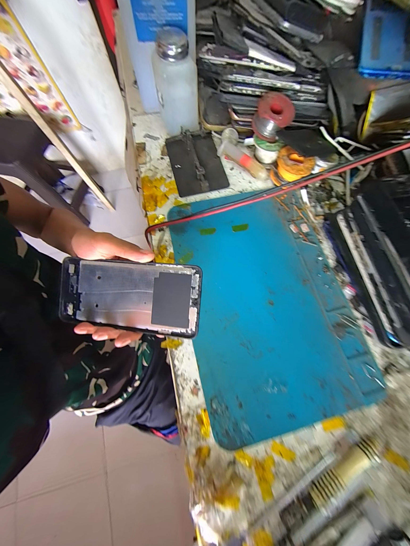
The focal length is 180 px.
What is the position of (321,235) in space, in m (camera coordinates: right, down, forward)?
(0.166, -0.054, 0.258)

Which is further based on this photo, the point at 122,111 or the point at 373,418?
the point at 122,111

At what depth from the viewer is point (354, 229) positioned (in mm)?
209

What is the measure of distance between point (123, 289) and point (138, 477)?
1.167 m

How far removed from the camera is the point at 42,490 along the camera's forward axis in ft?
2.761

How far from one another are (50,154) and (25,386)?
5.417ft

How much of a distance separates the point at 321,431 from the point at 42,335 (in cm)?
33.4

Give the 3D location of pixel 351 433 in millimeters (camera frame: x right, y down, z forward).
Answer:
(152, 168, 189)

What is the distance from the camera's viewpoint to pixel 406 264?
172 mm

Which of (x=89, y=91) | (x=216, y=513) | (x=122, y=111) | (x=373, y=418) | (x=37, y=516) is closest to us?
(x=216, y=513)

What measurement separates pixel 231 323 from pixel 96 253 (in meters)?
0.169

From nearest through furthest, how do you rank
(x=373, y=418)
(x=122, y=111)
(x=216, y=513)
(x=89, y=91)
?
(x=216, y=513)
(x=373, y=418)
(x=89, y=91)
(x=122, y=111)

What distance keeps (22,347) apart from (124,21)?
433 millimetres

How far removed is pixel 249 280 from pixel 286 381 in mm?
121

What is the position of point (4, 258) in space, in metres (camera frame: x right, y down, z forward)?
(-0.210, -0.016, 0.190)

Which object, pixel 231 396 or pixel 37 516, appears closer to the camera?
pixel 231 396

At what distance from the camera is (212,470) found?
17.7 cm

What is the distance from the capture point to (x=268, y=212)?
267 mm

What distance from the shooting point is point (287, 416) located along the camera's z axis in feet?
0.629

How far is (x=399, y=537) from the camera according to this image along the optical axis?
16.2 centimetres

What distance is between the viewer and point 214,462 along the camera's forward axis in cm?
17.9

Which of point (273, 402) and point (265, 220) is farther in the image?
point (265, 220)

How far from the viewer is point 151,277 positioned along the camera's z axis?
0.619 feet
